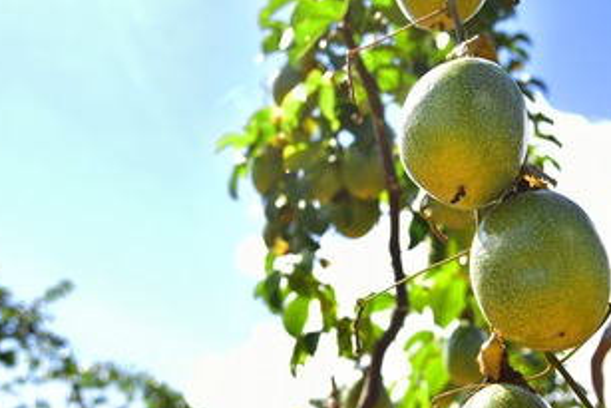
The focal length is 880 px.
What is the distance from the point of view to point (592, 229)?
3.34 feet

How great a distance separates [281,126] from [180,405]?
5113 mm

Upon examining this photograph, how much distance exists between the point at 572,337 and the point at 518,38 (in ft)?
5.83

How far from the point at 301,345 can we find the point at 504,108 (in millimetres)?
949

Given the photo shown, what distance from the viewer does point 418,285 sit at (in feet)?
7.13

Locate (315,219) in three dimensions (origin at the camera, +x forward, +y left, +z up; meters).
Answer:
(2.26, -0.03, -0.04)

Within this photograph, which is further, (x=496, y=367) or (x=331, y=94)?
(x=331, y=94)

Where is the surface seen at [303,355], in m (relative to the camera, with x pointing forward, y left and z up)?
(1.87, 0.00, -0.32)

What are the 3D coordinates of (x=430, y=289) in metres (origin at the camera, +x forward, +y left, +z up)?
(2.08, -0.30, -0.20)

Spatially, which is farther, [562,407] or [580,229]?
[562,407]

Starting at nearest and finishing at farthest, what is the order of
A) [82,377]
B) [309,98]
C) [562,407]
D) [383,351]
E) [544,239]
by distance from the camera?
[544,239], [383,351], [309,98], [562,407], [82,377]

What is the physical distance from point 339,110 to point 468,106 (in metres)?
1.26

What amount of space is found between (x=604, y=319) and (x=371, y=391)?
3.26ft

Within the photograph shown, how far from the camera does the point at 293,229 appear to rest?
7.58ft

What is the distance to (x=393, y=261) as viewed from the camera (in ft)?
6.65

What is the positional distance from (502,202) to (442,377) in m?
1.25

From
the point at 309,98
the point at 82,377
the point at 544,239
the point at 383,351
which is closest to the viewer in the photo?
the point at 544,239

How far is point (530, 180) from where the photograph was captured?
3.57 ft

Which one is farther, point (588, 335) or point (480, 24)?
point (480, 24)

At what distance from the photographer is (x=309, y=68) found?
2.36 m

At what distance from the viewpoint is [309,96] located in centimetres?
234

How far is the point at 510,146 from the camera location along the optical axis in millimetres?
1054

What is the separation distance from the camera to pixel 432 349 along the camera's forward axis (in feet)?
7.63
